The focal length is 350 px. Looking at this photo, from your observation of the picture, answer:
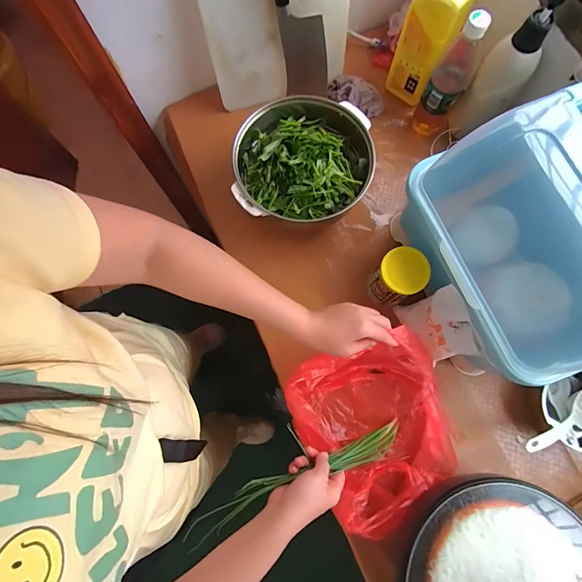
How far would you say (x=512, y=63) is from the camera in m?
0.57

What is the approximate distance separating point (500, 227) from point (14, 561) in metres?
0.70

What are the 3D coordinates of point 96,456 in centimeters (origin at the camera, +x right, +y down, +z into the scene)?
(-12.9, 11.0, 23.3)

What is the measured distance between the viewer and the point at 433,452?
0.57 meters

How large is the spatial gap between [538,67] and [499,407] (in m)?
0.57

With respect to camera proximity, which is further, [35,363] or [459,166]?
[459,166]

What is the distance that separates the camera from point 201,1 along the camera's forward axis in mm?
582

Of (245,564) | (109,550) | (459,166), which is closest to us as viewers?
(109,550)

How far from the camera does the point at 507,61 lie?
1.862 feet

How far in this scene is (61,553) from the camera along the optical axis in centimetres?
20.2

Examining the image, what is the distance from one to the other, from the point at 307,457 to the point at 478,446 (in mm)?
313

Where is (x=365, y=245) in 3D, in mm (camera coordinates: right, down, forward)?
(146, -89, 683)

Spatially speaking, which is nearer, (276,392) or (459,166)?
(459,166)

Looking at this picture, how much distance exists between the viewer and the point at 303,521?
1.360ft

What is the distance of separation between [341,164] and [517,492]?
1.849 feet

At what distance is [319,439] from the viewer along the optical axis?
1.803 feet

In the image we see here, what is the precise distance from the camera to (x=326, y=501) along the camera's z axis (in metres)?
0.44

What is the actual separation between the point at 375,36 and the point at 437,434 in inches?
33.21

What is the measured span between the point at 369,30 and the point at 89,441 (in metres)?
0.95

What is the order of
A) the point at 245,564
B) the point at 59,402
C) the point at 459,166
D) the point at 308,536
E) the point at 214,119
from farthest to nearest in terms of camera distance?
the point at 308,536 > the point at 214,119 > the point at 459,166 > the point at 245,564 > the point at 59,402

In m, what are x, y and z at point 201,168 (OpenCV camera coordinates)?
(-0.203, -0.276, 0.793)

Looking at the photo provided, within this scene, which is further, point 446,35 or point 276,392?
point 276,392

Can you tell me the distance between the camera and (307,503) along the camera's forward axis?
41.9cm
